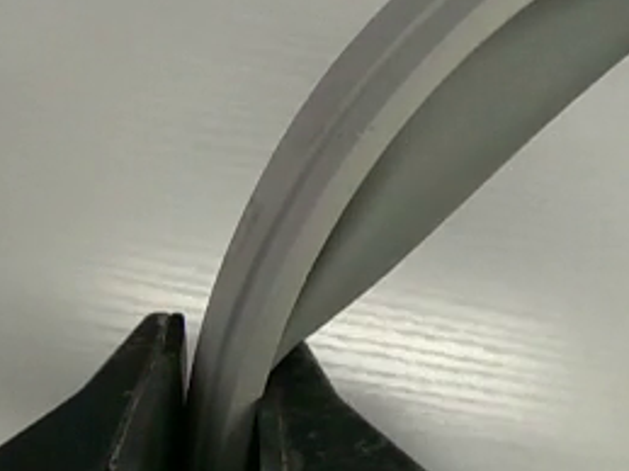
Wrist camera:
1. camera to the spot at 365,229 distance pls
4.7 in
2. What's the distance to the spot at 533,416 from the camera position?
13.2 in
3. Taking depth into account, what's the distance between the spot at 146,64 and the spot at 299,69?
2.2 in
4. What's the distance to the spot at 331,455 from the camera position?
3.6 in
5. Pick the farther one: the spot at 596,59 or the spot at 299,69.
The spot at 299,69
6. how far away is the spot at 146,64 from the camera in this shot
12.9 in
